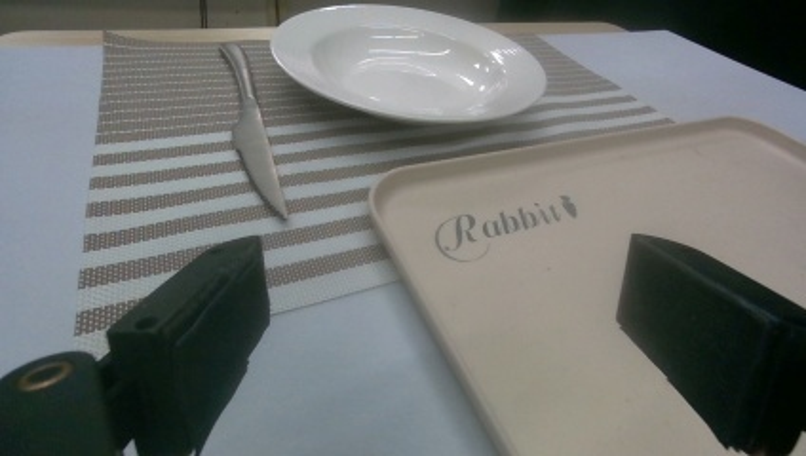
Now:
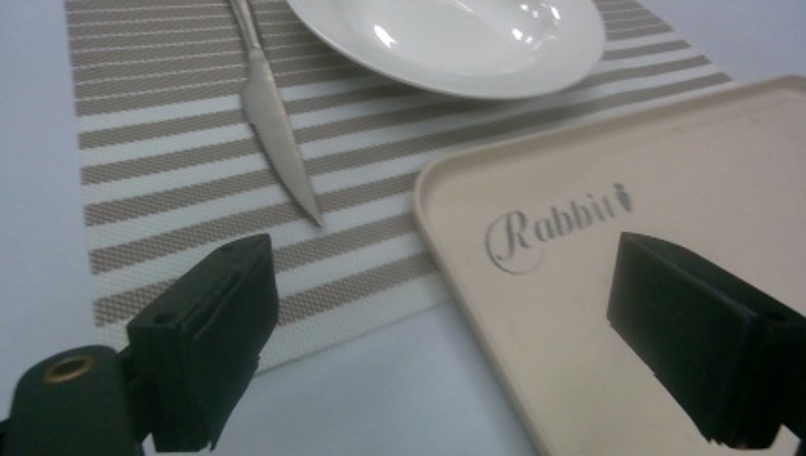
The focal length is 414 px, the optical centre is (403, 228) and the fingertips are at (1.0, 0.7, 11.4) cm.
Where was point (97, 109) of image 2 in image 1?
[113, 139]
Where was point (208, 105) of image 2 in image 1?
[204, 138]
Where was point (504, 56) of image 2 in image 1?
[461, 101]
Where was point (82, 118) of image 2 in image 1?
[99, 146]
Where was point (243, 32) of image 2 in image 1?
[242, 88]
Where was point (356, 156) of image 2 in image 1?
[325, 174]
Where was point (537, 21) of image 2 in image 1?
[488, 75]
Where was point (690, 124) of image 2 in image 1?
[635, 153]
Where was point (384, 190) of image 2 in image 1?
[347, 198]
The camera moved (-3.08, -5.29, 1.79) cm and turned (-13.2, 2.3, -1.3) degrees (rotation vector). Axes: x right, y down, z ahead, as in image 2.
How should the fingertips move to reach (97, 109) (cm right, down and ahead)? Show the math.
Match in image 1: (113, 139)
Lens distortion: small
With the camera's turn undone = (113, 139) rotated by (13.2, -2.3, 1.3) degrees = (64, 19)
Disparity in y = 19 - 109 = -90 px
Pixels from centre = 19 - 228 = -209 px
Depth = (focal length · move down - pixels from centre · move ahead) / disparity = (414 · (-5.29) - (-209) · 1.79) / (-90) = (-2190.06 - (-374.11)) / (-90) = -1815.95 / (-90) = 20.2 cm
Right of the camera ≈ -15.1 cm
Down from the camera ≈ -5.9 cm
From the fingertips = (right, down, depth) - fingertips = (-15.1, -5.9, 20.2) - (1.0, 0.7, 11.4) = (-16.1, -6.6, 8.8) cm
Between the fingers? no
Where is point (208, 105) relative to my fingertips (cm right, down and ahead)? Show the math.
Match in image 1: (204, 138)
Lens distortion: small
With the camera's turn undone = (204, 138) rotated by (13.2, -2.3, 1.3) degrees = (168, 22)
Disparity in y = 22 - 105 = -83 px
Pixels from centre = 22 - 228 = -206 px
Depth = (focal length · move down - pixels from centre · move ahead) / disparity = (414 · (-5.29) - (-206) · 1.79) / (-83) = (-2190.06 - (-368.74)) / (-83) = -1821.32 / (-83) = 21.9 cm
Right of the camera = (x - centre x) · depth / focal length = (208 - 403) · 21.9 / 414 = -10.3 cm
Down from the camera = (y - centre y) · depth / focal length = (105 - 228) · 21.9 / 414 = -6.5 cm
From the fingertips = (right, down, depth) - fingertips = (-10.3, -6.5, 21.9) - (1.0, 0.7, 11.4) = (-11.3, -7.2, 10.5) cm
Between the fingers? no
